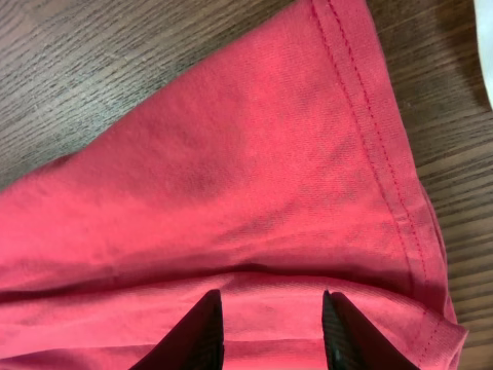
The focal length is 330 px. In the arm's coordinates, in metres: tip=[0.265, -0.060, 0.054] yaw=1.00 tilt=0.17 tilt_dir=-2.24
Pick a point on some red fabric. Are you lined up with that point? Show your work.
Red fabric: at (243, 193)
Spot straight below the gripper: (303, 209)
Error right in the picture ~ -0.028 m
Error up in the picture ~ 0.006 m
Picture right, in the arm's axes = (cos(yaw), sin(yaw)) = (cos(1.00), sin(1.00)) = (0.540, 0.841)
Picture up, in the arm's axes = (-sin(yaw), cos(yaw)) = (-0.841, 0.540)
Move = error right * picture right + error up * picture up = -0.028 * (0.540, 0.841) + 0.006 * (-0.841, 0.540) = (-0.020, -0.020) m
Goal = tip + move = (0.265, -0.060) + (-0.020, -0.020) = (0.245, -0.080) m
Length of the move = sqrt((-0.020)**2 + (-0.020)**2) = 0.028 m
Lined up (within 0.02 m)? 0.028 >= 0.02, so no
